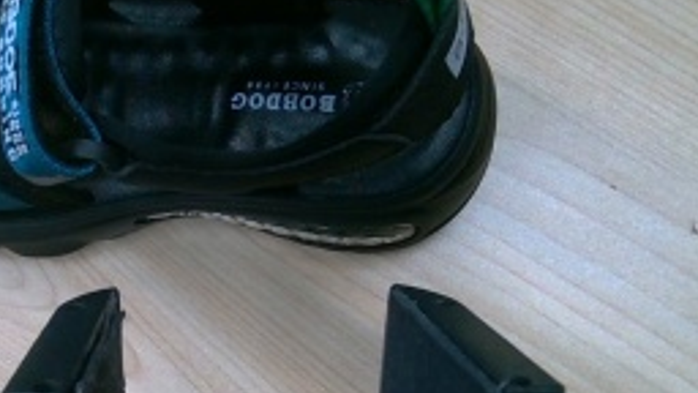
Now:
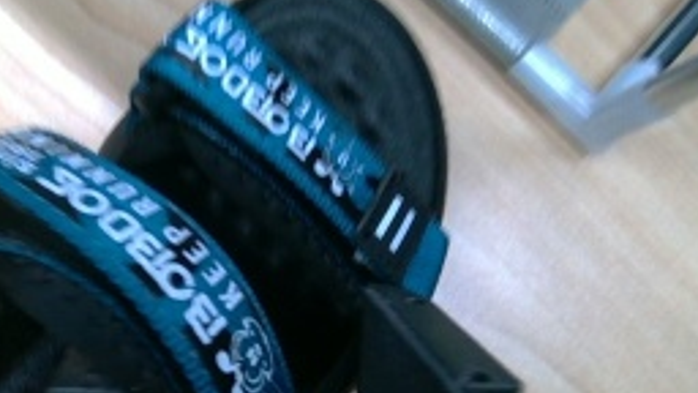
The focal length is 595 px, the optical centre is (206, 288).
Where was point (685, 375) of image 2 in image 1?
out of view
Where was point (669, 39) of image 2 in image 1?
out of view
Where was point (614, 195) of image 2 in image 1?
out of view
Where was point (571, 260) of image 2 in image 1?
[565, 61]
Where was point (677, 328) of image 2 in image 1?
[696, 102]
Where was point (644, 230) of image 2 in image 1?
[643, 18]
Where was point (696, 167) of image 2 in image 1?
out of view
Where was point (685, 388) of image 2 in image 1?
out of view
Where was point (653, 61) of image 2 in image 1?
out of view
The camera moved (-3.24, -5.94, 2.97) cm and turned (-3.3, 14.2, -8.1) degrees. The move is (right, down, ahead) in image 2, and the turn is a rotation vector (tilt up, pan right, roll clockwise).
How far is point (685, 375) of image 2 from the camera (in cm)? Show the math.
In image 1: out of view, so can't triangulate
Depth ≈ 17.0 cm
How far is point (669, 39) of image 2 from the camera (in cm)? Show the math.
In image 1: out of view, so can't triangulate
Depth ≈ 17.4 cm
